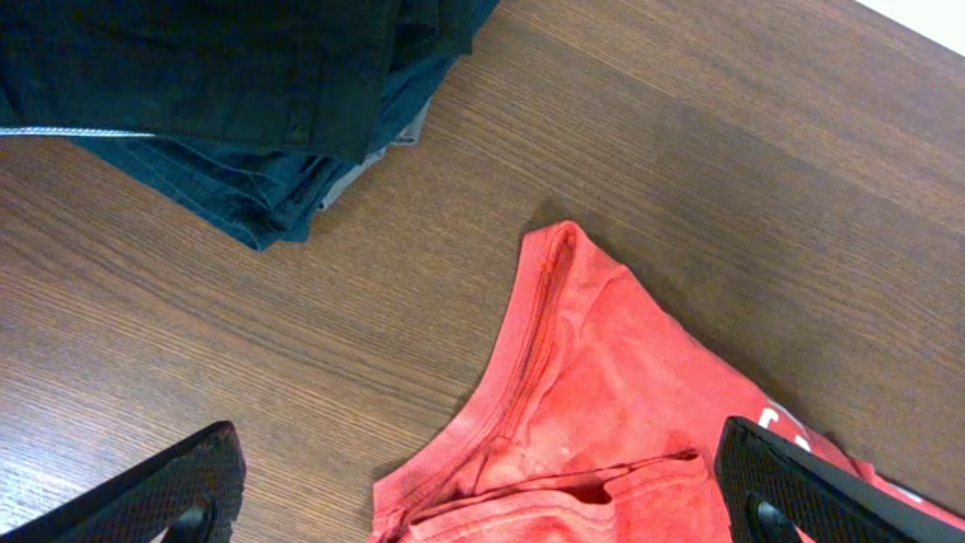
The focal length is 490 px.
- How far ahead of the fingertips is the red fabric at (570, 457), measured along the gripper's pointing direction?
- Something like 15.0 cm.
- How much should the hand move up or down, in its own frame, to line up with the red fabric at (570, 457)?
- The gripper should go 16.2 cm down.
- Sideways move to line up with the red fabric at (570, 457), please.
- From here, 5.4 cm to the right.
